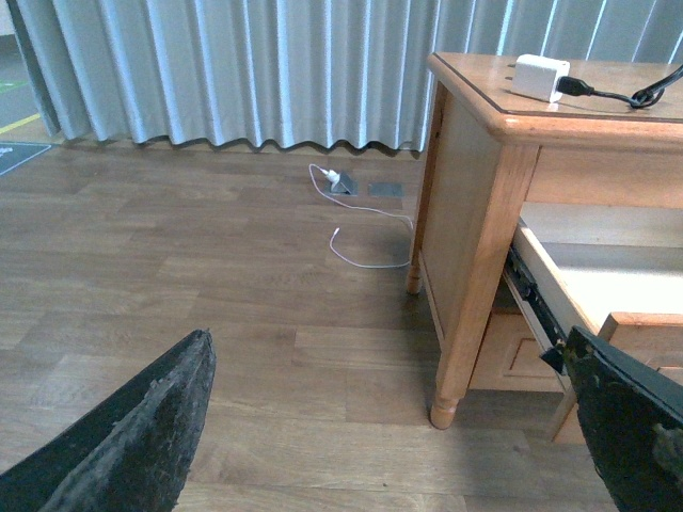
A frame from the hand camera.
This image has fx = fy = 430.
Tell me if the point at (232,158) is beyond 300 cm from the camera.
No.
Tell me if the point at (546,79) is beyond 20 cm from the camera.
Yes.
Tell me if the point at (361,37) is beyond 90 cm from the camera.
Yes.
Tell me if the point at (670,369) is beyond 70 cm from the camera.
No.
Tell me if the point at (291,270) is beyond 200 cm from the camera.
No.
Tell me if the point at (188,398) is beyond 4 cm from the camera.
Yes.
